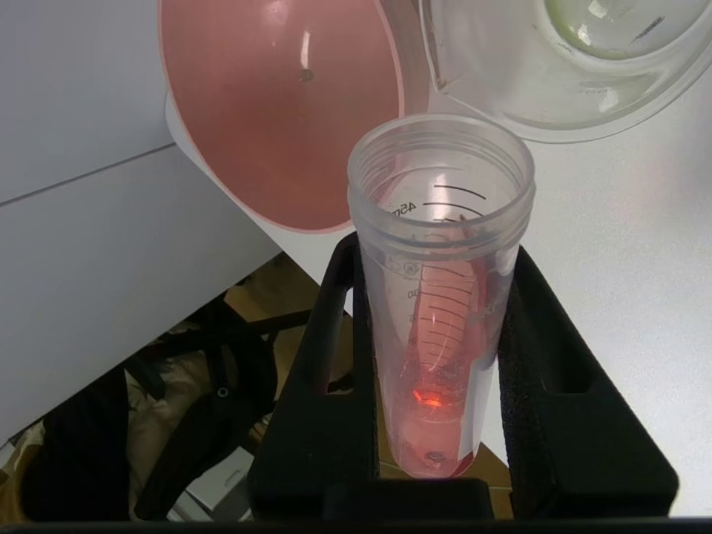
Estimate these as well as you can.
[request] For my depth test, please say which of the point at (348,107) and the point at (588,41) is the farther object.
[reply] I think the point at (348,107).
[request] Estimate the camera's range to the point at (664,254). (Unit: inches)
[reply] Maybe 9.2 inches.
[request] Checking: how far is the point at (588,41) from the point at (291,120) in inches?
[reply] roughly 6.7 inches
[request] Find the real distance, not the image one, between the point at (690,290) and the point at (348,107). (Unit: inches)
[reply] 8.4 inches
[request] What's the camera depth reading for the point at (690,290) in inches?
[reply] I'd say 9.2 inches.
